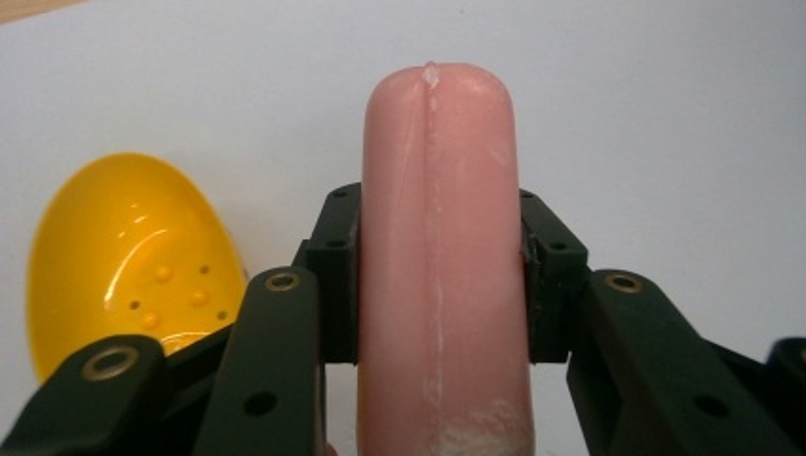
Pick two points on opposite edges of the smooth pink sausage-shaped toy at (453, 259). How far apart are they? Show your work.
Actual size ≈ 3.1 cm
Edges: (362, 259), (519, 259)
Size in the image = 519 − 362 = 157 px
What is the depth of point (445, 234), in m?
0.08
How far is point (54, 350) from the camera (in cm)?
15.8
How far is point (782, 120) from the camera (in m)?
0.29
